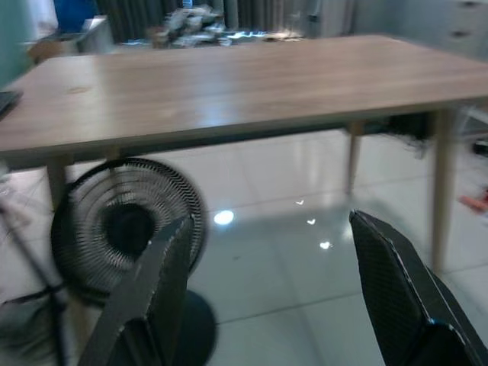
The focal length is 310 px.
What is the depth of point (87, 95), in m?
0.554
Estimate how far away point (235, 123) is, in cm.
43.0
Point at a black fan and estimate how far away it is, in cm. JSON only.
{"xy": [112, 210], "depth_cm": 57.5}
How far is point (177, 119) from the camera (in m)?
0.456
